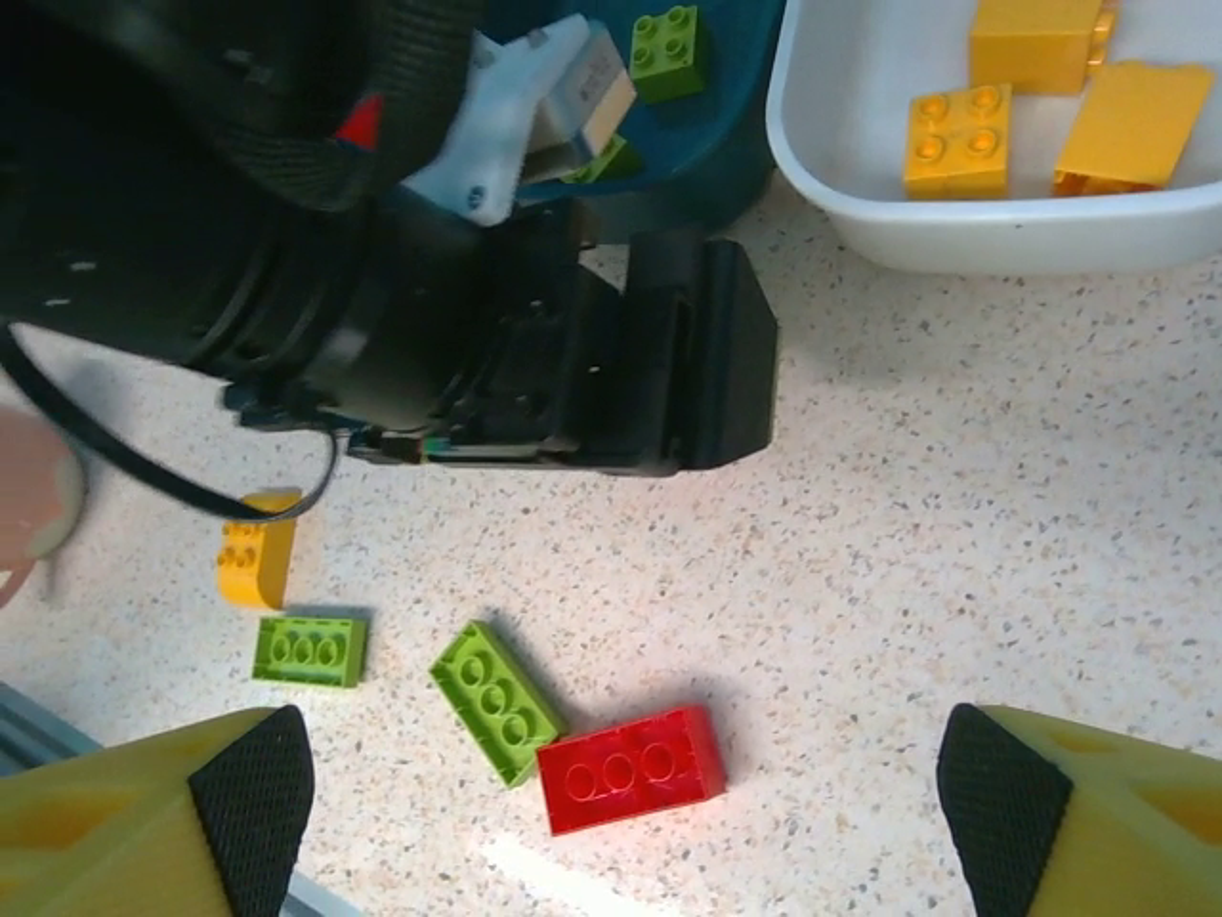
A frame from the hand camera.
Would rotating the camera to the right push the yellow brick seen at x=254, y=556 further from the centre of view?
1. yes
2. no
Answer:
1
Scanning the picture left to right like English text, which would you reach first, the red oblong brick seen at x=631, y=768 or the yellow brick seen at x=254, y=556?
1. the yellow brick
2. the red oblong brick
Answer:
1
